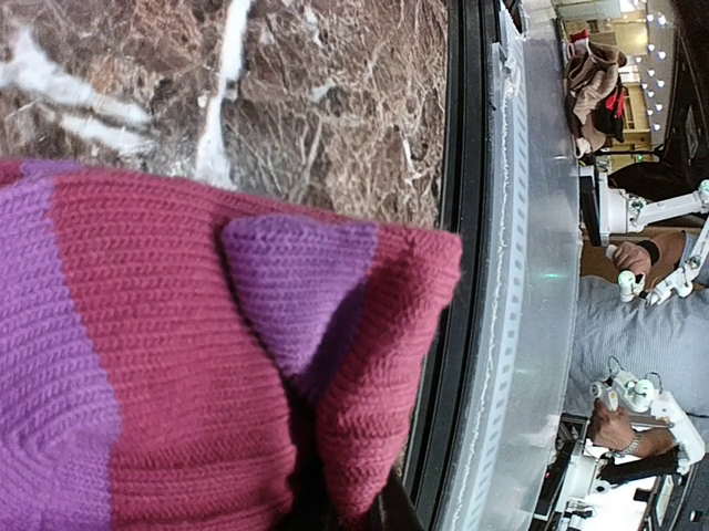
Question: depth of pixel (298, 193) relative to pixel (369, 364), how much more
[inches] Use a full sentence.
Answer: The range offset of pixel (298, 193) beyond pixel (369, 364) is 0.8 inches.

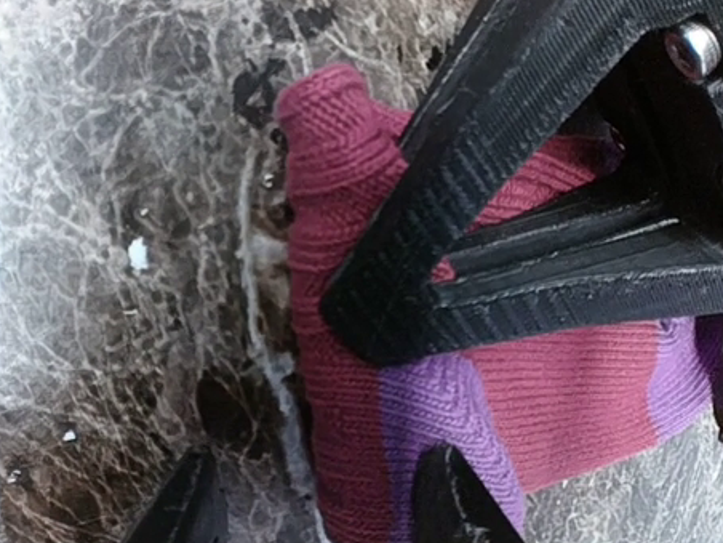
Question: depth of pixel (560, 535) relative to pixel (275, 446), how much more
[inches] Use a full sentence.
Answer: The range offset of pixel (560, 535) beyond pixel (275, 446) is 1.8 inches.

